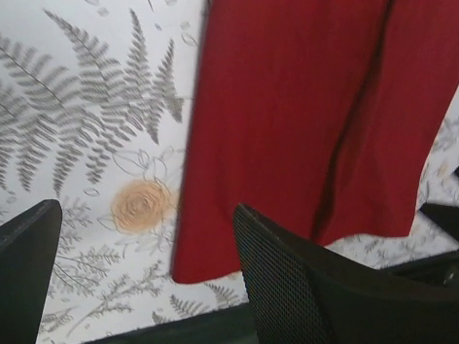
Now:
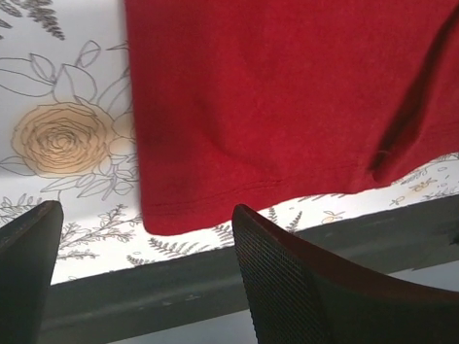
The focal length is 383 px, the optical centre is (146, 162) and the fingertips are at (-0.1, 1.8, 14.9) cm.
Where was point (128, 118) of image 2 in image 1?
[178, 194]
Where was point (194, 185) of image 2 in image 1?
[208, 244]
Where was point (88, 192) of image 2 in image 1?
[142, 248]
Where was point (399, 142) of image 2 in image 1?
[324, 219]
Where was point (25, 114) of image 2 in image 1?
[126, 186]
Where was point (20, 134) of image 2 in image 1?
[118, 199]
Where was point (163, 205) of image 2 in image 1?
[188, 255]
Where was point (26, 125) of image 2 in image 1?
[124, 194]
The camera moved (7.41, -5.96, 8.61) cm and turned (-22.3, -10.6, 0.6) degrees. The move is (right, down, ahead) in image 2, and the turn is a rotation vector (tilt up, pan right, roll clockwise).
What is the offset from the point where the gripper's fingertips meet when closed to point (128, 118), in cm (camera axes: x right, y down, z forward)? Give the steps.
Same point in image 1: (178, 194)
Lens distortion: small
Without the rotation = (178, 194) rotated by (22.3, 10.6, -0.6) degrees = (255, 38)
Parallax in x = 255 - 128 = 127 px
Pixels from centre = 255 - 146 = 109 px
Depth = (focal length * move right - pixels from centre * move ahead) / parallax = (383 * 7.41 - 109 * 8.61) / 127 = (2838.03 - 938.49) / 127 = 1899.54 / 127 = 15.0 cm
Right of the camera = (x - centre x) * depth / focal length = (128 - 146) * 15.0 / 383 = -0.7 cm
Down from the camera = (y - centre y) * depth / focal length = (118 - 162) * 15.0 / 383 = -1.7 cm
Offset = (right, down, depth) - fingertips = (-0.7, -1.7, 15.0) - (-0.1, 1.8, 14.9) = (-0.6, -3.5, 0.1) cm
Between the fingers? no
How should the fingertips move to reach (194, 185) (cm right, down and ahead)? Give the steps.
Same point in image 1: (208, 244)
Lens distortion: small
Without the rotation = (208, 244) rotated by (22.3, 10.6, -0.6) degrees = (284, 92)
Parallax in y = 92 - 185 = -93 px
Pixels from centre = 92 - 162 = -70 px
Depth = (focal length * move down - pixels from centre * move ahead) / parallax = (383 * (-5.96) - (-70) * 8.61) / (-93) = (-2282.68 - (-602.7)) / (-93) = -1679.98 / (-93) = 18.1 cm
Right of the camera = (x - centre x) * depth / focal length = (194 - 146) * 18.1 / 383 = 2.3 cm
Down from the camera = (y - centre y) * depth / focal length = (185 - 162) * 18.1 / 383 = 1.1 cm
Offset = (right, down, depth) - fingertips = (2.3, 1.1, 18.1) - (-0.1, 1.8, 14.9) = (2.4, -0.7, 3.2) cm
Between the fingers? no
